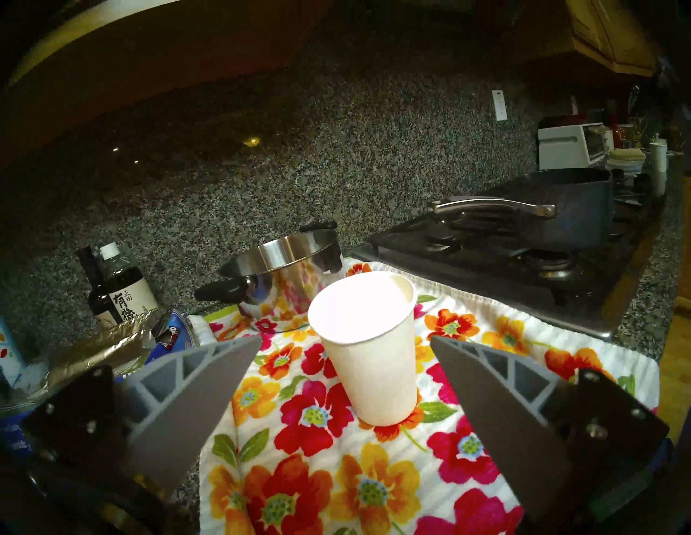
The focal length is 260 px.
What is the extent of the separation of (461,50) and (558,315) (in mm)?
910

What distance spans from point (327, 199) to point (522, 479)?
0.637 meters

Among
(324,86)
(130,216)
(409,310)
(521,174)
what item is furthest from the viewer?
(521,174)

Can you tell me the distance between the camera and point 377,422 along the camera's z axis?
205mm

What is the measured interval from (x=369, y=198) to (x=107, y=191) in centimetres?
59.4

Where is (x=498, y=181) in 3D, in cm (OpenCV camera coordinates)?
(57.5, -32.5, 92.7)

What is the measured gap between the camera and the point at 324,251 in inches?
14.28

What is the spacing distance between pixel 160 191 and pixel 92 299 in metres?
0.244

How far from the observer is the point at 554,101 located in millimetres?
1031

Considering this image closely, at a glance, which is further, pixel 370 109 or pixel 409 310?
pixel 370 109

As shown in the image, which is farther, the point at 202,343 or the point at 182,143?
the point at 182,143

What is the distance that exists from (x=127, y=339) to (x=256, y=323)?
16.8cm

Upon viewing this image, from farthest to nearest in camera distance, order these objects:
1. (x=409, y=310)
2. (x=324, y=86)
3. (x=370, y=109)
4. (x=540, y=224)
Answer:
(x=370, y=109) > (x=324, y=86) > (x=540, y=224) > (x=409, y=310)

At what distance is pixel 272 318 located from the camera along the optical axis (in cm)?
35.9

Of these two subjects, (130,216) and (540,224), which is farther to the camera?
(130,216)

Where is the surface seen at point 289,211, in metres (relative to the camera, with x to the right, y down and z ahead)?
(-0.130, -0.133, 0.609)

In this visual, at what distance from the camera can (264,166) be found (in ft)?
1.842

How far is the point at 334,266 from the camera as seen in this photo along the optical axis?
38.0cm

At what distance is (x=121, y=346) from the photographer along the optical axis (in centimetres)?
28.3

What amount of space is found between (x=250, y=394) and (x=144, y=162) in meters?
0.486

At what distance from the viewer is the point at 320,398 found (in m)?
0.249

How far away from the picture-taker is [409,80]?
674 millimetres

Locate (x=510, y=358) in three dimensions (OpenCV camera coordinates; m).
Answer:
(0.052, 0.028, 0.077)
